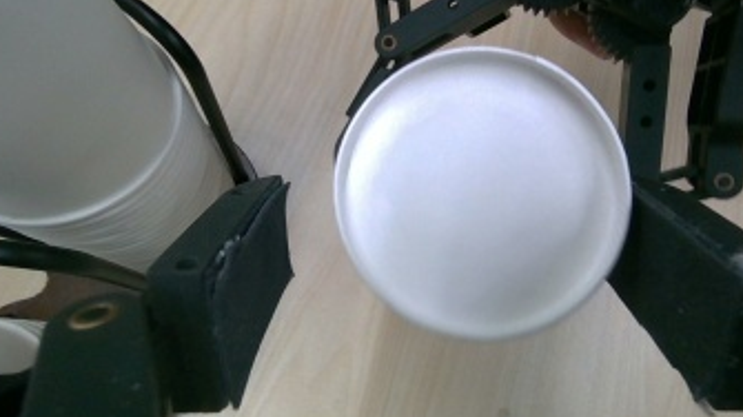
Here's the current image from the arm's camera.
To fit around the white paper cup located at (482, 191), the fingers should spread 53mm.
